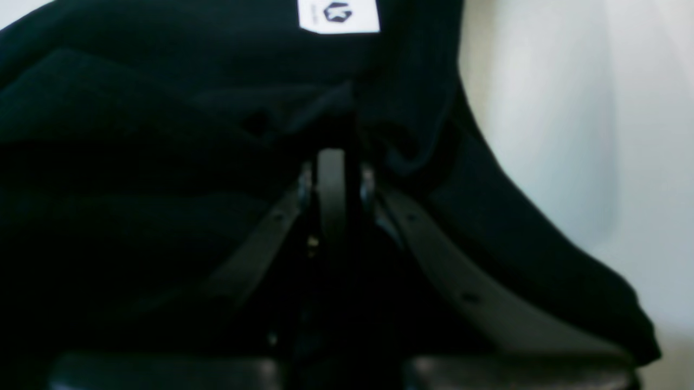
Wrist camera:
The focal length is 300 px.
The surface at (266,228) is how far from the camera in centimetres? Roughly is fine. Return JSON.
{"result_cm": 8}
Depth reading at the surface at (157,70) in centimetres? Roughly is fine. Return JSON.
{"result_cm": 15}
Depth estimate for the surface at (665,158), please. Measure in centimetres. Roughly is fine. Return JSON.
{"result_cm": 13}
